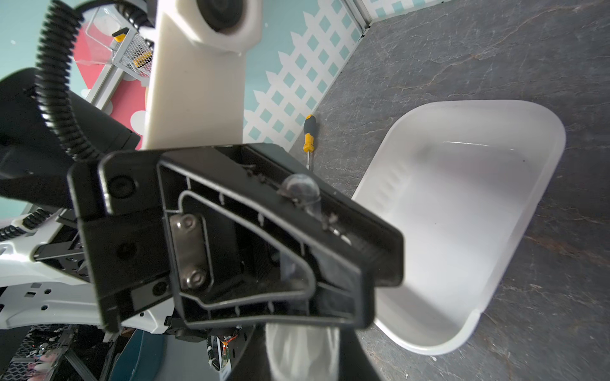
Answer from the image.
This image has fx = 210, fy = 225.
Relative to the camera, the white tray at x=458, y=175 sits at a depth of 273 mm.
